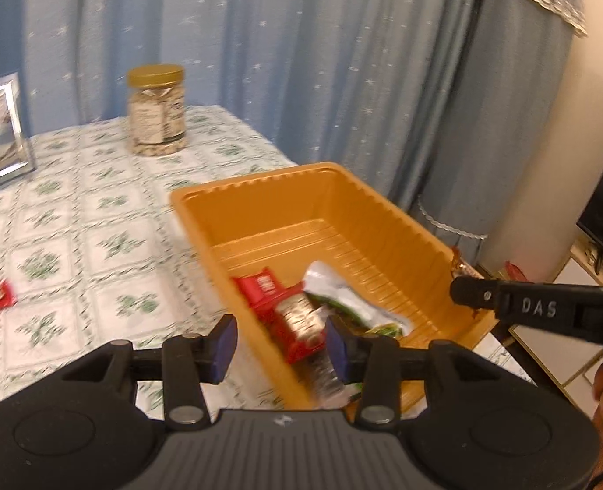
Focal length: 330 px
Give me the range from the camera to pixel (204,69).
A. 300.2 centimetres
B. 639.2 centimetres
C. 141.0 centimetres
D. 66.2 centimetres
D.
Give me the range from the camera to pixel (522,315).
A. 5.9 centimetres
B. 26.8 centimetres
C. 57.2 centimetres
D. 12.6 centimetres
D.
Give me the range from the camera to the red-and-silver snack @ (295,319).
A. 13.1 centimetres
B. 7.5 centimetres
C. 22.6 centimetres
C.
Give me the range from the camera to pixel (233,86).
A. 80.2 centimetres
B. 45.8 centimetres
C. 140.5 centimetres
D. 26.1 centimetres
A.
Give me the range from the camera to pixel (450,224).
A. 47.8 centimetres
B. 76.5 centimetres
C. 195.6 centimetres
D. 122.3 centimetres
D.
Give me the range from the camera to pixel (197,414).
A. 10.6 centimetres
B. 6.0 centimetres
B.
